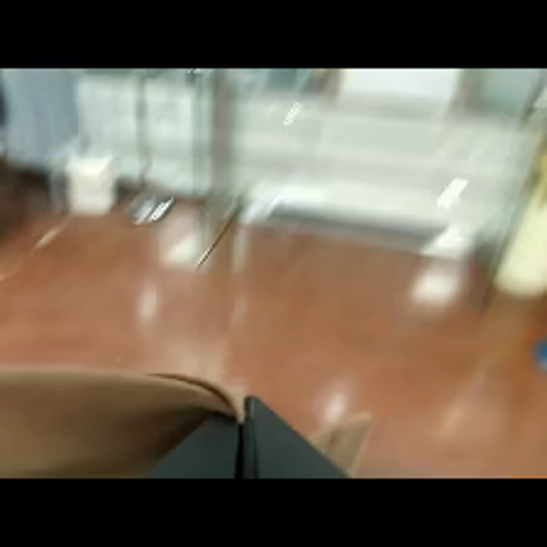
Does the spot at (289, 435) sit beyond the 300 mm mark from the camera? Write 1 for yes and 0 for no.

0

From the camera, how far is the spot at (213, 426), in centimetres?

It's 16.6 cm away.

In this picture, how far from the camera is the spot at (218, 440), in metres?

Estimated at 0.154 m.

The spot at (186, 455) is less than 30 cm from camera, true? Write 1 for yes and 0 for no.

1

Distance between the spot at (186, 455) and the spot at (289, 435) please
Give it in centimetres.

Roughly 3.1 cm in a straight line.

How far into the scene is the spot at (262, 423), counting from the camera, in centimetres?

I'd say 16.8 cm.

